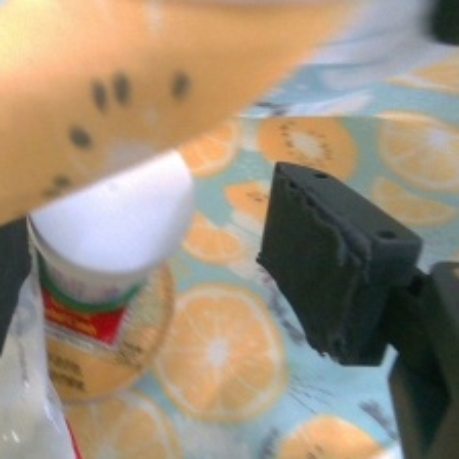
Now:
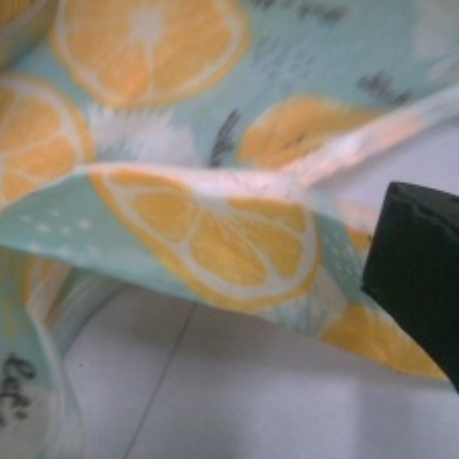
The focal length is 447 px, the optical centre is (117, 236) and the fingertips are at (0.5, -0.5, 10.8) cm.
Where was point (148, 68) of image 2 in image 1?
[217, 384]
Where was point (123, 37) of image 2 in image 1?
[201, 362]
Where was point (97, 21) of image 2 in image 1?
[183, 348]
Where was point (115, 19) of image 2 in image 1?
[196, 349]
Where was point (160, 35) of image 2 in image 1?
[226, 358]
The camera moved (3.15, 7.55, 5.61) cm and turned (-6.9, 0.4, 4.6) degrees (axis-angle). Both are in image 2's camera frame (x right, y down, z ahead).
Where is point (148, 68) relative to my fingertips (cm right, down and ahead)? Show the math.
Match in image 1: (217, 384)
Lens distortion: small
Corrected for the turn = (217, 384) rotated by (6.9, -0.4, -4.6) degrees = (220, 318)
Shift in y = 318 - 68 = 250 px
Pixels from centre = 318 - 236 = 82 px
Depth = (focal length * move down - pixels from centre * move ahead) / shift = (447 * 7.55 - 82 * 5.61) / 250 = (3374.85 - 460.02) / 250 = 2914.83 / 250 = 11.7 cm
Right of the camera = (x - centre x) * depth / focal length = (148 - 117) * 11.7 / 447 = 0.8 cm
Down from the camera = (y - centre y) * depth / focal length = (68 - 236) * 11.7 / 447 = -4.4 cm
From the fingertips = (right, down, depth) - fingertips = (0.8, -4.4, 11.7) - (0.5, -0.5, 10.8) = (0.3, -3.9, 0.9) cm
Would the fingertips close on that exact spot? no
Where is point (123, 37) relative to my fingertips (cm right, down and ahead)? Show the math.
Match in image 1: (201, 362)
Lens distortion: small
Corrected for the turn = (201, 362) rotated by (6.9, -0.4, -4.6) degrees = (203, 299)
Shift in y = 299 - 37 = 262 px
Pixels from centre = 299 - 236 = 63 px
Depth = (focal length * move down - pixels from centre * move ahead) / shift = (447 * 7.55 - 63 * 5.61) / 262 = (3374.85 - 353.43) / 262 = 3021.42 / 262 = 11.5 cm
Right of the camera = (x - centre x) * depth / focal length = (123 - 117) * 11.5 / 447 = 0.2 cm
Down from the camera = (y - centre y) * depth / focal length = (37 - 236) * 11.5 / 447 = -5.1 cm
From the fingertips = (right, down, depth) - fingertips = (0.2, -5.1, 11.5) - (0.5, -0.5, 10.8) = (-0.3, -4.6, 0.7) cm
Would the fingertips close on that exact spot? no
